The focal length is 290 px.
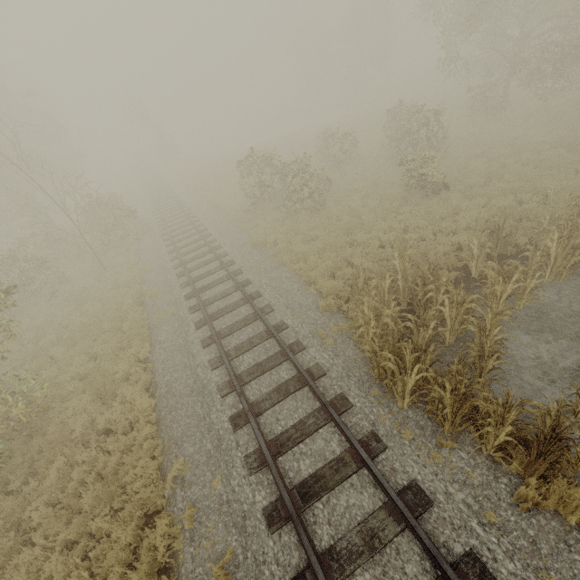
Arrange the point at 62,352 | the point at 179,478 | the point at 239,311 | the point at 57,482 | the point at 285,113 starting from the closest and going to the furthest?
the point at 179,478, the point at 57,482, the point at 239,311, the point at 62,352, the point at 285,113

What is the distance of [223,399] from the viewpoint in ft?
23.7

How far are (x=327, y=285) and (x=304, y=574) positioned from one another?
722 centimetres

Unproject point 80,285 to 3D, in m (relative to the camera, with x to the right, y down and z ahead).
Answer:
(-11.16, -0.22, 15.43)

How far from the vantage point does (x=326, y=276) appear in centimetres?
1084

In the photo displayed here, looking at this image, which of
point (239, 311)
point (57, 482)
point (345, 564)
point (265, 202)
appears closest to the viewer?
point (345, 564)

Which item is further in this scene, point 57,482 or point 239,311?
point 239,311

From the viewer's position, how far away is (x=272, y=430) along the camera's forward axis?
6.27m

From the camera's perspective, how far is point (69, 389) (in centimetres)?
933

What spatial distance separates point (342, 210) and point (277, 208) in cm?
432

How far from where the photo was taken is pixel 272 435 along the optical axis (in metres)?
6.19

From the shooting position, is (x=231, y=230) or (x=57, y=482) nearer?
(x=57, y=482)

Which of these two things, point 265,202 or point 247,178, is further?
point 265,202

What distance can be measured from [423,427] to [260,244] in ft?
33.5

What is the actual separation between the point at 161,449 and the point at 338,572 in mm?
4705

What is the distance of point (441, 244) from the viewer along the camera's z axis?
10688mm

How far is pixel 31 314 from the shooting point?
46.3ft

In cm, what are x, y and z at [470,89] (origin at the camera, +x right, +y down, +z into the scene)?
(1320, -1465, 2117)

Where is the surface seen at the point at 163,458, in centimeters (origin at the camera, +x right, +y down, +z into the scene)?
(-296, 394, 680)

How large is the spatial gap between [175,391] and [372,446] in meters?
5.37

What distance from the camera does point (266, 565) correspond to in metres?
4.57

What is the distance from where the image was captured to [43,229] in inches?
715
